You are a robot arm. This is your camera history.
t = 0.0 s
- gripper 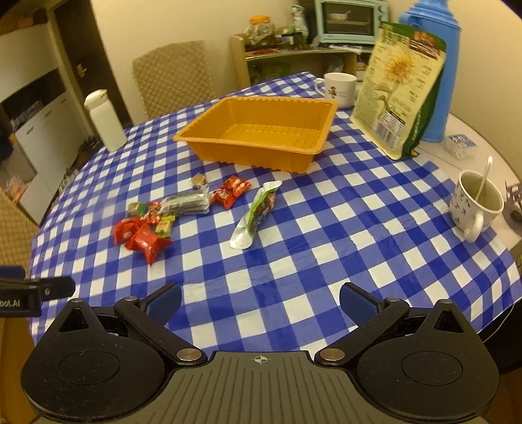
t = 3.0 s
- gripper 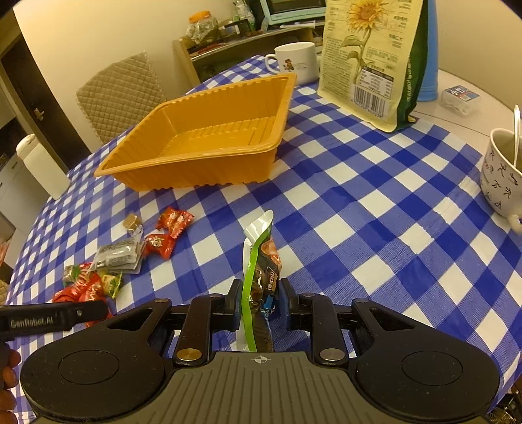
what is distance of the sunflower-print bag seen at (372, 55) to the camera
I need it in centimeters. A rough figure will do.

around 24 cm

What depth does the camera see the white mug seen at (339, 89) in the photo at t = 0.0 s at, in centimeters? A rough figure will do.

around 51 cm

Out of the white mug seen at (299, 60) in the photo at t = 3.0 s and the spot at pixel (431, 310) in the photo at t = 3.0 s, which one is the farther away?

the white mug seen at (299, 60) in the photo at t = 3.0 s

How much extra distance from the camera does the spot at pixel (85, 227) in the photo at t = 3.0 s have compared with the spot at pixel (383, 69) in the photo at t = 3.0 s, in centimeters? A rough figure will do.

around 9 cm

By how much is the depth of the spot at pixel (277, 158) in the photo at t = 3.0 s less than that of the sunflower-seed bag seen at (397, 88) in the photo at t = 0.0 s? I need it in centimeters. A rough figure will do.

5 cm

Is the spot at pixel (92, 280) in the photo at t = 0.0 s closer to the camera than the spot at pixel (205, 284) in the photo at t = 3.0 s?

no

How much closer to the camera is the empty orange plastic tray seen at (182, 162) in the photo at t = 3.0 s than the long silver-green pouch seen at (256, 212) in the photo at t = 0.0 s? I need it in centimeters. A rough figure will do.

7 cm

